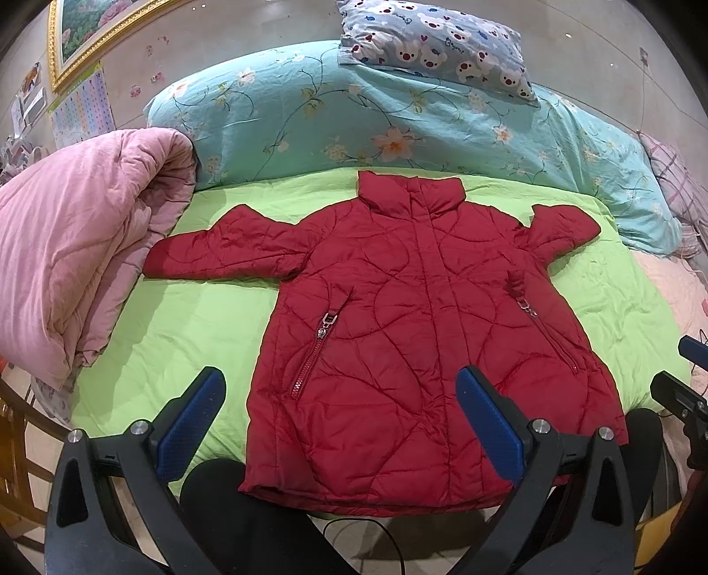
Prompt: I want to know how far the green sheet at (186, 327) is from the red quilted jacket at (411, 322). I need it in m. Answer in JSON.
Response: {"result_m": 0.380}

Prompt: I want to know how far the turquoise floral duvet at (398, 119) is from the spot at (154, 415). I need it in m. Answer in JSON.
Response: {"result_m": 0.790}

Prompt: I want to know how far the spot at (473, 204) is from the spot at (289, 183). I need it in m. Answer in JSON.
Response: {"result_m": 0.472}

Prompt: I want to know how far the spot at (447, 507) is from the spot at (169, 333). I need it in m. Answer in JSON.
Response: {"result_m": 0.501}

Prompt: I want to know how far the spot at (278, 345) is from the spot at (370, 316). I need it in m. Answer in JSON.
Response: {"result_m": 0.137}

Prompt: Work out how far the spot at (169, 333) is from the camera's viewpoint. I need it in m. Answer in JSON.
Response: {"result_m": 0.414}

